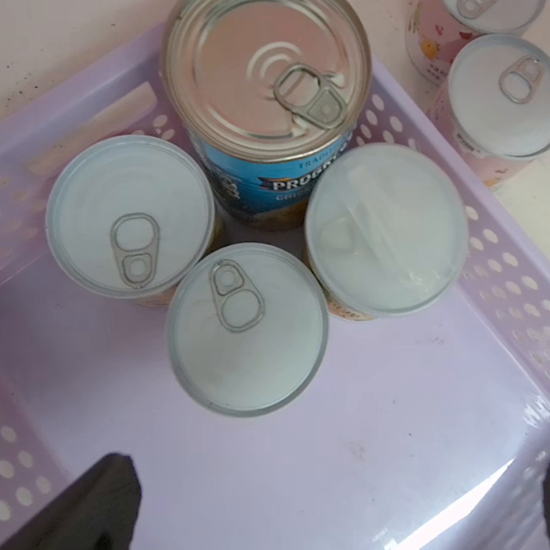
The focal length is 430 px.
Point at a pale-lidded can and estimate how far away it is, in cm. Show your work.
Pixel: (266, 53)
Edges: (161, 52), (352, 128)
Size in the image = sqrt((352 - 161)^2 + (128 - 52)^2) = 206 px
Real size ≈ 8.2 cm
Distance = focal length * real size / size in the image = 430 * 8.2 / 206 = 17.1 cm
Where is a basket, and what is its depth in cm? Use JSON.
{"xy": [351, 509], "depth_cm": 24.4}
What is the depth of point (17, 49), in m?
0.279
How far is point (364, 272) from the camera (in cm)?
19.1
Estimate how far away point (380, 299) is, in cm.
19.0
